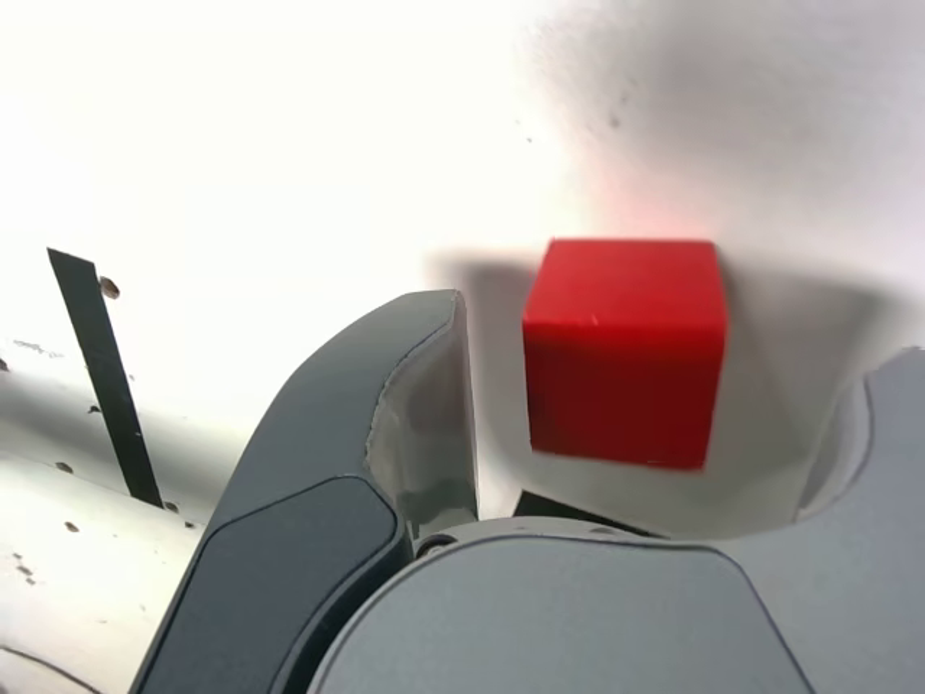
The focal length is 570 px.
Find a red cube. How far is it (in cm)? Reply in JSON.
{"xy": [625, 317], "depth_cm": 11.0}
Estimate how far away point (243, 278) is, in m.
0.19
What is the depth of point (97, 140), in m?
0.17
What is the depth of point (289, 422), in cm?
8.5
